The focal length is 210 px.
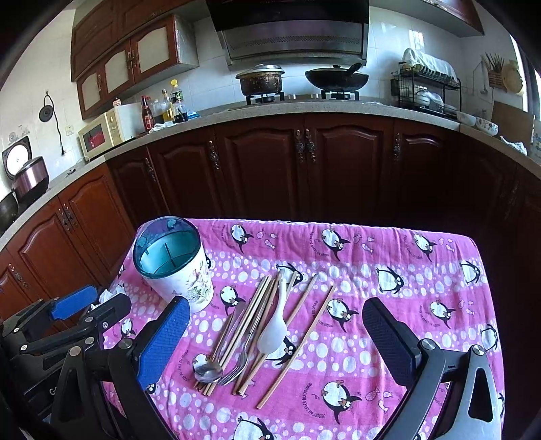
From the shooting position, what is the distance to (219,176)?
3.176 feet

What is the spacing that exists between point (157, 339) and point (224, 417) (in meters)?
0.222

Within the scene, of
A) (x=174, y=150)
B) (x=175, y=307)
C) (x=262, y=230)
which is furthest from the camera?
(x=174, y=150)

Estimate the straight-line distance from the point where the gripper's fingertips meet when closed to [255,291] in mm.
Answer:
246

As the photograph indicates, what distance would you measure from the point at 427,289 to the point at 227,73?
153.6cm

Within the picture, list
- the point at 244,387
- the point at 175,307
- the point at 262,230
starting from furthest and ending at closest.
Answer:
the point at 262,230, the point at 244,387, the point at 175,307

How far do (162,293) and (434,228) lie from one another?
131.7 cm

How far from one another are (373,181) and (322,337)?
83.1cm

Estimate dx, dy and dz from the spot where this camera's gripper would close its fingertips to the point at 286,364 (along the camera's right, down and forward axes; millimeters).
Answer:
(19, 134, 125)

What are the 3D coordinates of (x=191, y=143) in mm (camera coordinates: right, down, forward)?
(-388, -464, 863)

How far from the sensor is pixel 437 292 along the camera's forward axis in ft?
0.940

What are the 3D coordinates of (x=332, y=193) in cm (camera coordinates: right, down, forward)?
(28.4, -22.6, 95.2)

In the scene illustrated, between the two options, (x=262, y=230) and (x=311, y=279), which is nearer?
(x=311, y=279)

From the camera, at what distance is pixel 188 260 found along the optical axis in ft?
0.929

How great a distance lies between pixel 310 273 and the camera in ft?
1.251

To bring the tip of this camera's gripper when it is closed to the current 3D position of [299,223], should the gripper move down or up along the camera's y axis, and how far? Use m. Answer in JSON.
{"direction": "up", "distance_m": 0.071}

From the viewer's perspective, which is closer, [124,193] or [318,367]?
[318,367]

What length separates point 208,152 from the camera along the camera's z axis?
2.924 ft

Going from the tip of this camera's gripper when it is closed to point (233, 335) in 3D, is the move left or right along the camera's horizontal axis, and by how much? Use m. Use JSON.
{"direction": "left", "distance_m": 0.063}

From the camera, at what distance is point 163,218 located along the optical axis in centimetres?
33.5

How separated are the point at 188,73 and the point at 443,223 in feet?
6.348

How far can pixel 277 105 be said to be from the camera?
71.5cm

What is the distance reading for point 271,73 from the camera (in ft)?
2.534

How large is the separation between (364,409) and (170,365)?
0.286 meters

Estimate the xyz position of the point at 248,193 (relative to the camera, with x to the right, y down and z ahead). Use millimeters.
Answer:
(-119, -233, 1016)

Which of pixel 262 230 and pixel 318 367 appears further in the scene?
pixel 262 230

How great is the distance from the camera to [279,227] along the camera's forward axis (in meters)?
0.421
